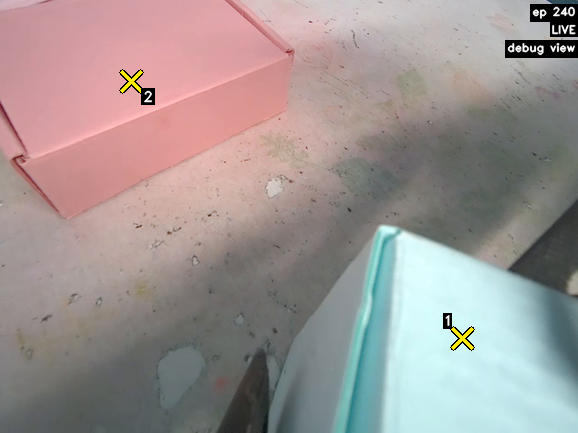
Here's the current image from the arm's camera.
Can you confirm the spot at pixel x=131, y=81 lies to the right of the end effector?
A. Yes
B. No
B. No

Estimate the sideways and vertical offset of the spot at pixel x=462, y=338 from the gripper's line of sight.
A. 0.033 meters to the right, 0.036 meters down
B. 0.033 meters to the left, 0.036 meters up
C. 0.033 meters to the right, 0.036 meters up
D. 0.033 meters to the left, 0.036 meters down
C. 0.033 meters to the right, 0.036 meters up

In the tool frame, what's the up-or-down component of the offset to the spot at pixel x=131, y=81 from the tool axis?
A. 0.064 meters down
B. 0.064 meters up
B. 0.064 meters up

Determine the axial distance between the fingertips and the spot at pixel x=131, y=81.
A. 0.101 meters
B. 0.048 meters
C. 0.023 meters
A. 0.101 meters

